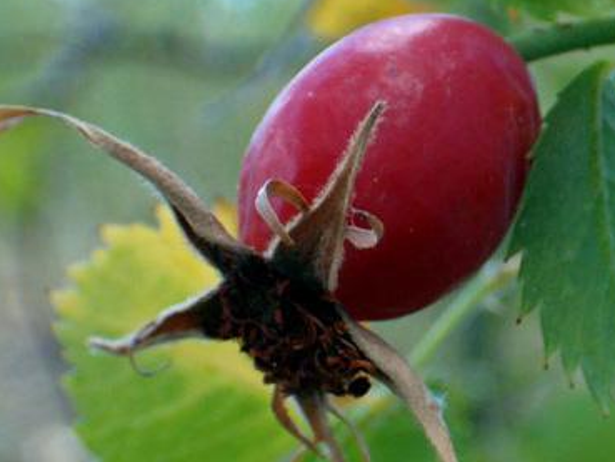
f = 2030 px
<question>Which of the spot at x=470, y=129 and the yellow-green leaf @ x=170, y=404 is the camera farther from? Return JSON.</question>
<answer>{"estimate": "yellow-green leaf @ x=170, y=404"}</answer>
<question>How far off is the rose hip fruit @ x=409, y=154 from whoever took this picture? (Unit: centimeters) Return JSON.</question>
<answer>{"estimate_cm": 11.6}</answer>
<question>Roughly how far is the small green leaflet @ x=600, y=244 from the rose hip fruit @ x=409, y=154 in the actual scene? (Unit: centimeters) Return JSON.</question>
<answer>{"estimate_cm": 1.5}</answer>
